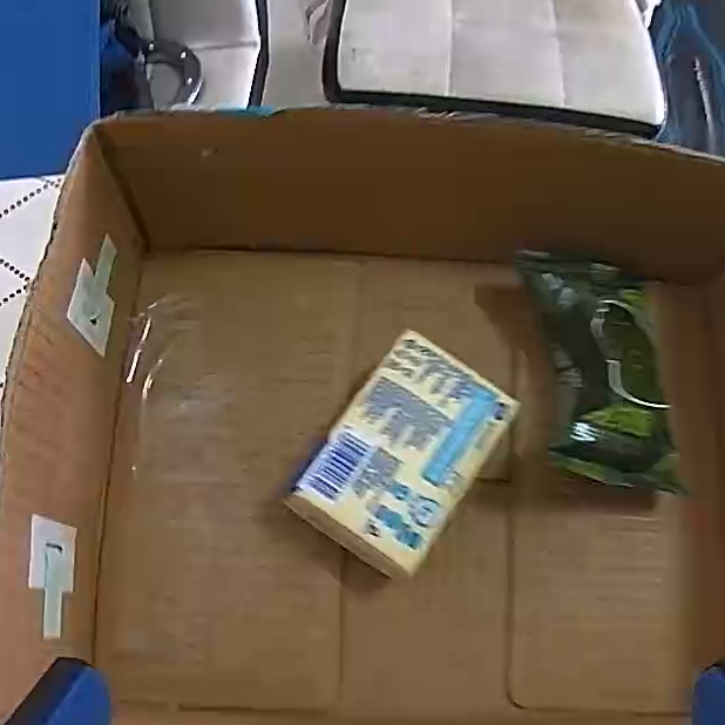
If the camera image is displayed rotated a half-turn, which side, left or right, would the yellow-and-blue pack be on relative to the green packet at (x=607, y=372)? right
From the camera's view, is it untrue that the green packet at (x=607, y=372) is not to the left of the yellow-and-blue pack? no
